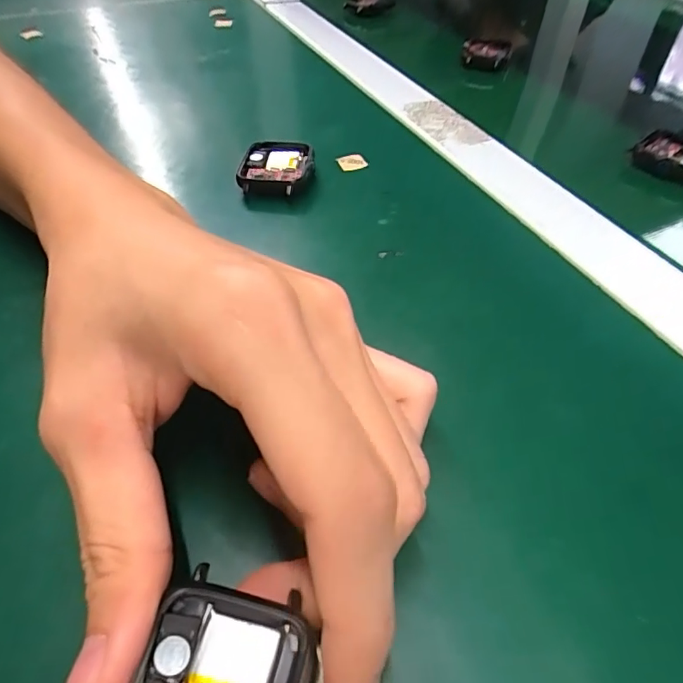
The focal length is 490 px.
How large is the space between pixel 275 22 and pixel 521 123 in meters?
0.491

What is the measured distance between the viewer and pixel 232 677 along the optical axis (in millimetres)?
106

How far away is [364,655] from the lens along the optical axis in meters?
0.095

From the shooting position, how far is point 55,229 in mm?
157

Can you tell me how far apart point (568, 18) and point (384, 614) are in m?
0.841

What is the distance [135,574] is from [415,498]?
0.062 meters

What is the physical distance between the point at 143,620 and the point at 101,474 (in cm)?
3.3

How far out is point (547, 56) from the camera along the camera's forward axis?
717mm

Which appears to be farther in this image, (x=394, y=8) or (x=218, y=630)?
(x=394, y=8)

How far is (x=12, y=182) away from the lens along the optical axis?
181 mm

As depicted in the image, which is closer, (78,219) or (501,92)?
(78,219)

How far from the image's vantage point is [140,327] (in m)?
0.117

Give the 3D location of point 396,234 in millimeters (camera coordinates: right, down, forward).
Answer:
(27, -52, 237)

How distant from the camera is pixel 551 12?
0.678m

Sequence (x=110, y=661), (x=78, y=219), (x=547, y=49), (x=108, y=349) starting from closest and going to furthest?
(x=110, y=661) → (x=108, y=349) → (x=78, y=219) → (x=547, y=49)

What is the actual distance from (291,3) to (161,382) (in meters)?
0.527

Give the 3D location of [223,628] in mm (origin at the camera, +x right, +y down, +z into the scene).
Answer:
(-26, 63, 108)

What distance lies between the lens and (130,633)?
0.097 m

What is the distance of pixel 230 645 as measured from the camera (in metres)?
0.108

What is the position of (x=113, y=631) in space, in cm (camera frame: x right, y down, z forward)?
(-4.5, 5.7, 9.7)

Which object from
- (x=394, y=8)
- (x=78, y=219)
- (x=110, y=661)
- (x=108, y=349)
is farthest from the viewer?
(x=394, y=8)

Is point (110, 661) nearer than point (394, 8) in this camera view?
Yes
